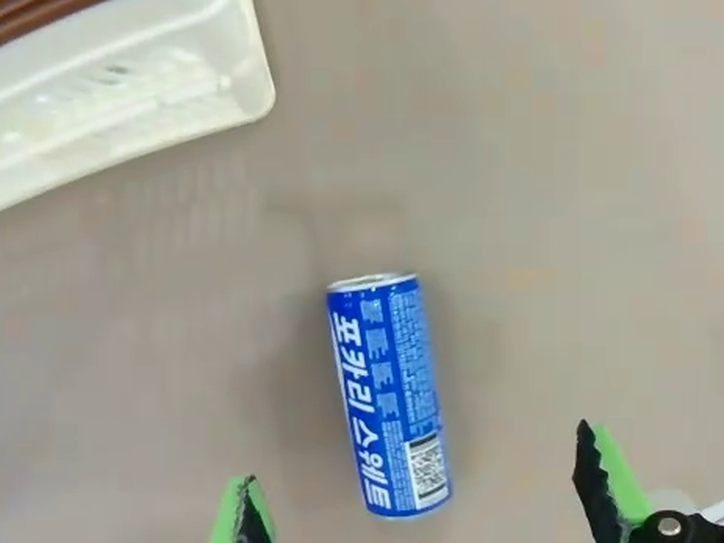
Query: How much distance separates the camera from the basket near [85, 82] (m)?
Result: Estimated at 0.17 metres.
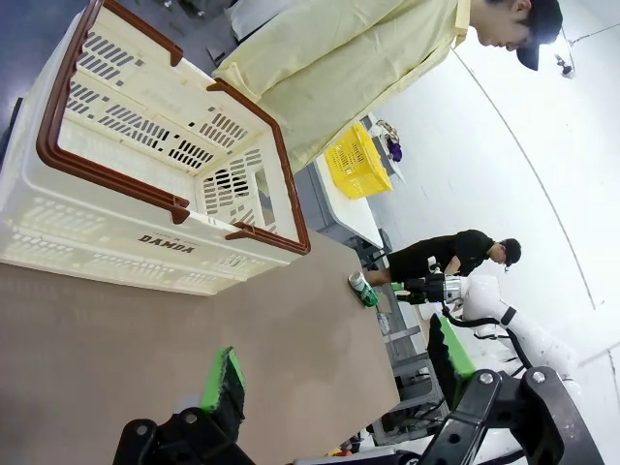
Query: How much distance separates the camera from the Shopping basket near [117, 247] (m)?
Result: Estimated at 0.34 metres.
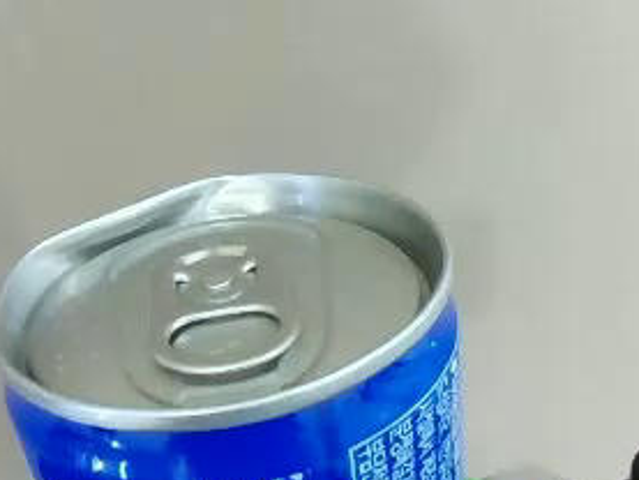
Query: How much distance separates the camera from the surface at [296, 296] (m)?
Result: Estimated at 0.10 metres.
